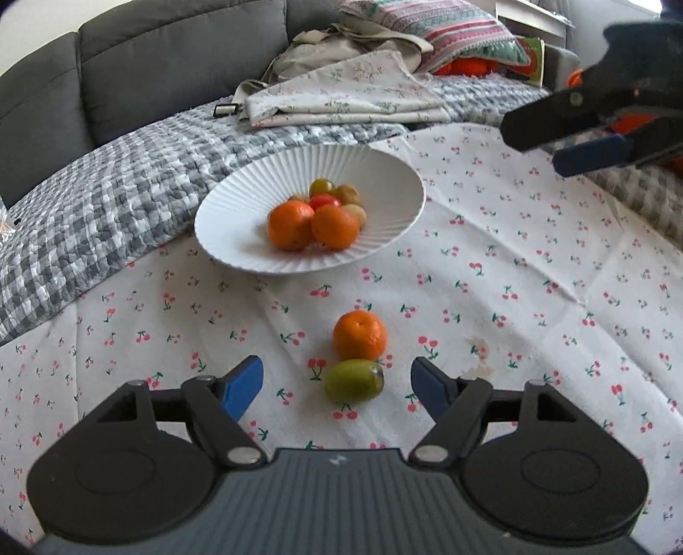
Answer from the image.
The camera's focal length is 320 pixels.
Is the width of the green oval fruit located at (x=357, y=380) larger than 8.5cm? No
Answer farther or closer: relative to the camera, which way must the striped knitted cushion located at (x=459, y=27) move to reach the green oval fruit located at (x=357, y=380)? closer
The orange located at (x=359, y=336) is staying where it is; to get the striped knitted cushion located at (x=459, y=27) there, must it go farther from the camera or closer to it? closer
From the striped knitted cushion located at (x=459, y=27), which vertical direction in the image leads to the orange located at (x=359, y=336)? Say up or down. down
